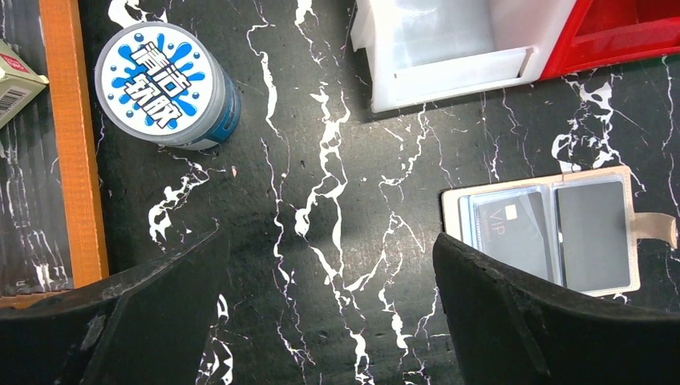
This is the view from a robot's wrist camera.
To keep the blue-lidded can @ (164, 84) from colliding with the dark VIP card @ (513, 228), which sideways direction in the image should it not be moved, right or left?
right

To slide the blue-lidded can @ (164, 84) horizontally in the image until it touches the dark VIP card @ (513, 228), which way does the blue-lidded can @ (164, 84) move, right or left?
right

